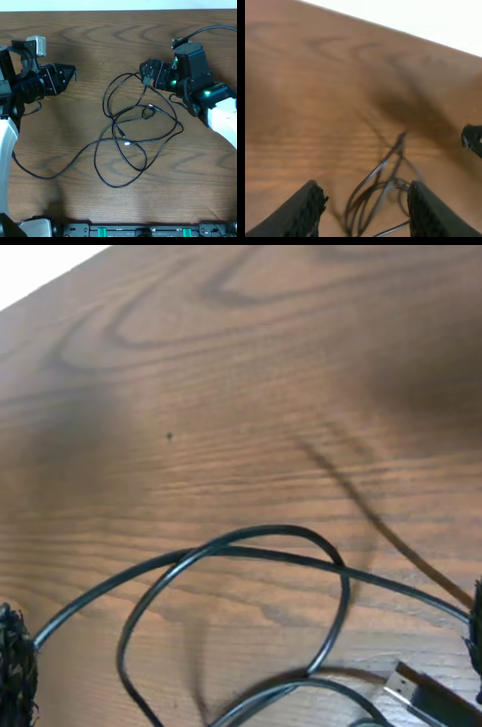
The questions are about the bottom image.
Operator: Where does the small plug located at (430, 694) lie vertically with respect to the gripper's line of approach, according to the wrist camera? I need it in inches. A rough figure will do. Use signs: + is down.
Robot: +4
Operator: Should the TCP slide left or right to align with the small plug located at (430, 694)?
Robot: right
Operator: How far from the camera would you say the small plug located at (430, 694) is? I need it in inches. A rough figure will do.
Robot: 8
